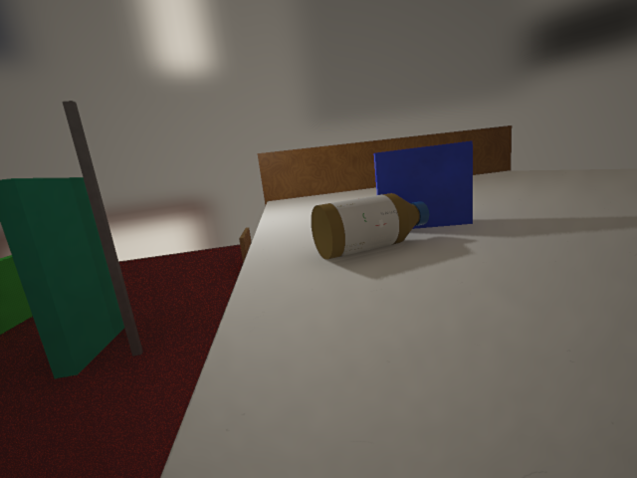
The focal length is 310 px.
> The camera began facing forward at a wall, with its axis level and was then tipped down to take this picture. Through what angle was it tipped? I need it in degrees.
~13°.
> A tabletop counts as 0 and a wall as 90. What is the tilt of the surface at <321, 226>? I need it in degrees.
~90°.
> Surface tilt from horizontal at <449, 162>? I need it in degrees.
~90°.
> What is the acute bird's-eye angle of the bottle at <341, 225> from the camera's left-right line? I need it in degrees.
~22°.
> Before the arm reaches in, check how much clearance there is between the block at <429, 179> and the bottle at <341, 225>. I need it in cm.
~3.9 centimeters.
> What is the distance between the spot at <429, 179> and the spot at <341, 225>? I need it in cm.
~18.7 centimeters.
